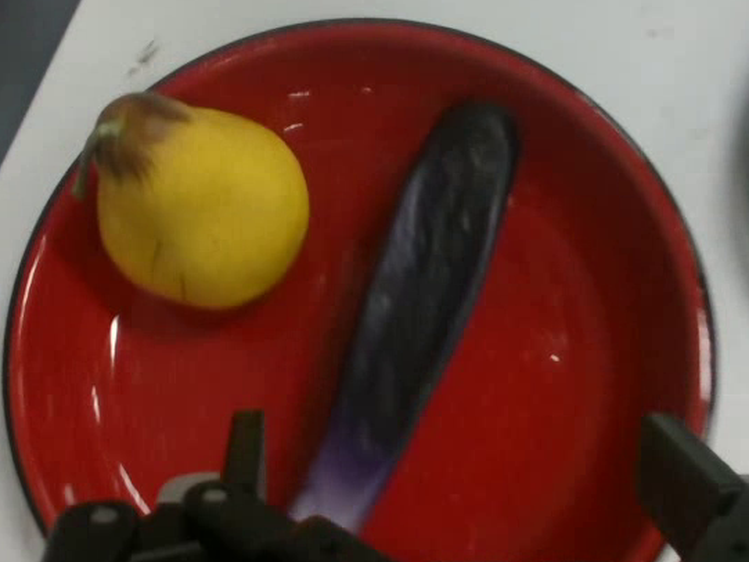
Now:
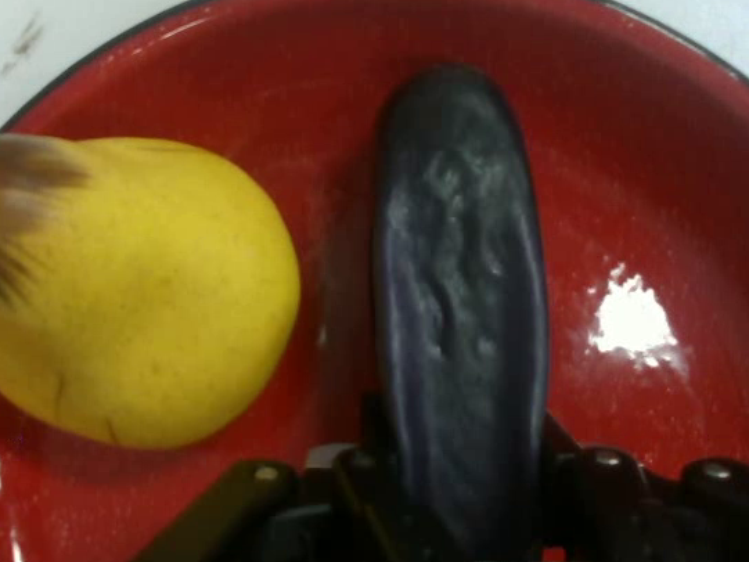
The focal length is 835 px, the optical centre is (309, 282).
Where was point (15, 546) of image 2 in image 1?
[104, 381]
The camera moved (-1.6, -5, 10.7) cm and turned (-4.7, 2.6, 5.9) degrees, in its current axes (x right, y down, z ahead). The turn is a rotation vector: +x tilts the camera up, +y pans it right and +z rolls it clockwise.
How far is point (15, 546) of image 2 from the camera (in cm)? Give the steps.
Same point in image 1: (104, 381)
Lens distortion: small
Without the rotation = (104, 381) rotated by (4.7, -2.6, -5.9) degrees = (73, 335)
Shift in y = 335 - 546 = -211 px
Pixels from centre = 335 - 282 = 53 px
Depth = (focal length × move down - pixels from centre × move ahead) / shift = (835 × (-5) - 53 × 10.7) / (-211) = (-4175 - 567.1) / (-211) = -4742.1 / (-211) = 22.5 cm
